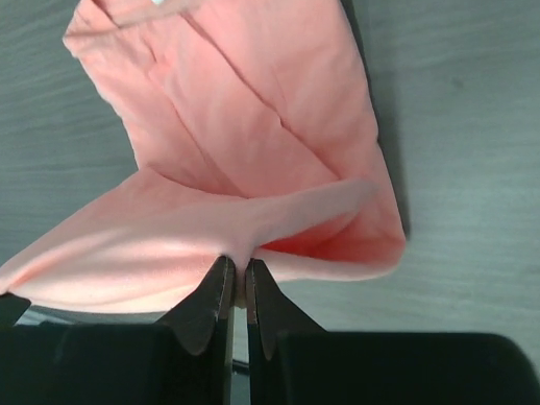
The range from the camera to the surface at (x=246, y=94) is 31.0 cm.
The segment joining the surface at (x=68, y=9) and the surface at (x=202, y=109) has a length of 17.7 cm.
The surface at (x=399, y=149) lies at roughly 28.2 cm from the camera.
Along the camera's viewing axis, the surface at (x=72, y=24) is 36.2 cm out.
